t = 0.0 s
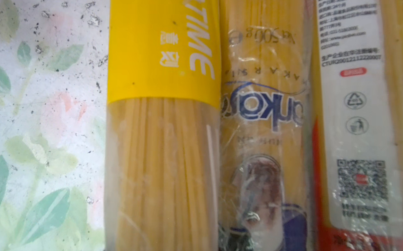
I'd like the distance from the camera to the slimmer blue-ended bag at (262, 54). About 14.9 centimeters.
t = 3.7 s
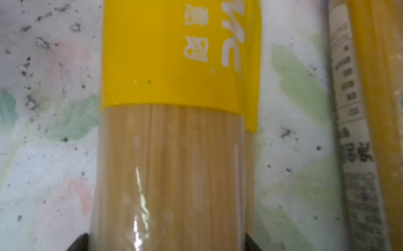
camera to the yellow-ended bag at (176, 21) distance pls About 7.9 centimeters.
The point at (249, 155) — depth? About 11.0 centimeters.
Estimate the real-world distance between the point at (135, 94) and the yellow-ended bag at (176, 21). About 3.0 centimeters.
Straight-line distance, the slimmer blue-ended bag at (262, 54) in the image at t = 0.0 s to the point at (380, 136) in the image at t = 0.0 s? About 8.5 centimeters.
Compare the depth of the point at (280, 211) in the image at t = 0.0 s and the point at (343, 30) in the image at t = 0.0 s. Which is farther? The point at (343, 30) in the image at t = 0.0 s.
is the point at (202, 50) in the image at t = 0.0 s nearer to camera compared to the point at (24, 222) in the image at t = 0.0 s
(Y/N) Y.
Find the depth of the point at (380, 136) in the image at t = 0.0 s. About 15.4 centimeters.
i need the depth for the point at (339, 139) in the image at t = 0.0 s About 15.9 centimeters.
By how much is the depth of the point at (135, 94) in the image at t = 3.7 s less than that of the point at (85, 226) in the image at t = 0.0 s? 8.4 centimeters.
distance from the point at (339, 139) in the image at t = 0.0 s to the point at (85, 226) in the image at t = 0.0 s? About 19.1 centimeters.
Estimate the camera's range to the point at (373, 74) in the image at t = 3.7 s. About 10.2 centimeters.
